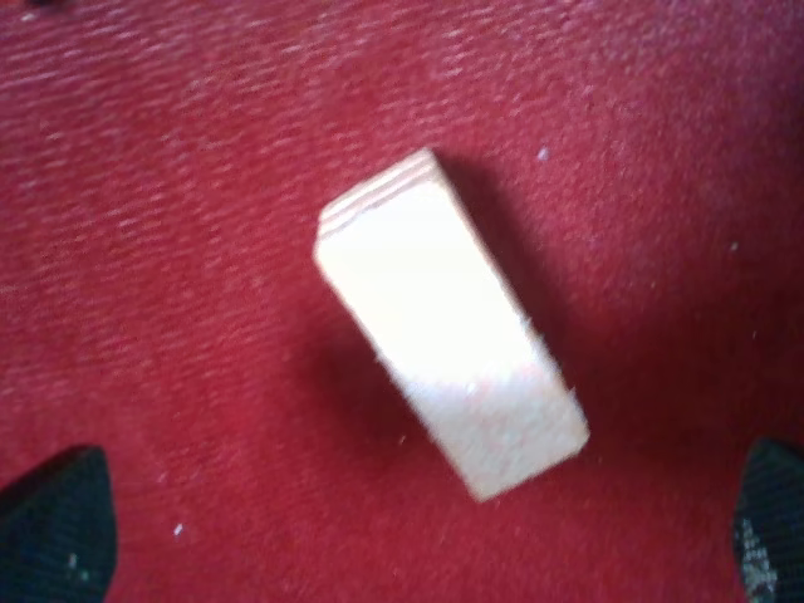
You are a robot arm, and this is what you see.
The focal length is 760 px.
> How far back from the lens is the block?
~143 mm.
> Could a parallel gripper set to 12 mm close around the block?
No.
> Longest side of the block — how long?
~70 mm.
